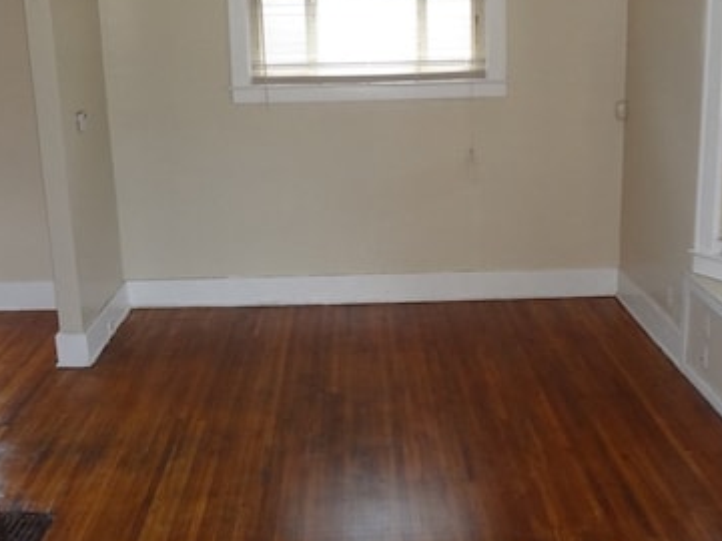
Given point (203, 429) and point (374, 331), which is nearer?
point (203, 429)

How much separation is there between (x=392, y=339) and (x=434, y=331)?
0.89 ft

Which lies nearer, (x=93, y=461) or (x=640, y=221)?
(x=93, y=461)

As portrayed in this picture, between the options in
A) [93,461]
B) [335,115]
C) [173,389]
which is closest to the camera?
[93,461]

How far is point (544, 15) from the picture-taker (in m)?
5.34

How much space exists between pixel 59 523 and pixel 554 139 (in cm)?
357

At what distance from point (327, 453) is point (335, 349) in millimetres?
1202

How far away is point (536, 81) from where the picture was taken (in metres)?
5.44

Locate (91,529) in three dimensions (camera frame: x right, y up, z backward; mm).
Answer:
(-996, -958, -3401)

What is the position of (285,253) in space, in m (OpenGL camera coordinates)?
(-0.47, 0.11, -5.73)

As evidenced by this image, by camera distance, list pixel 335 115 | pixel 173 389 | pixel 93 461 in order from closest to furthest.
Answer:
1. pixel 93 461
2. pixel 173 389
3. pixel 335 115

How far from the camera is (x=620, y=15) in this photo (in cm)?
535

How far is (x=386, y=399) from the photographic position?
444cm

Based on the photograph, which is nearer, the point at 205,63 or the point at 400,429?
the point at 400,429

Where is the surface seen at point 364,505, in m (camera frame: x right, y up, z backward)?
(0.01, -0.89, -3.51)

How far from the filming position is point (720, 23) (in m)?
4.10

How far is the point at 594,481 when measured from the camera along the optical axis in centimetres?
365

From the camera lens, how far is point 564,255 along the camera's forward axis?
18.9 ft

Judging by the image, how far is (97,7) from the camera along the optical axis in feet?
17.1

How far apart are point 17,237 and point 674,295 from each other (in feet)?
12.8

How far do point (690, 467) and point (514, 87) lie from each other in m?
2.57

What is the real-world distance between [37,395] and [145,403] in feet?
1.90

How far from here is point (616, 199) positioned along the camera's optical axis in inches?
223
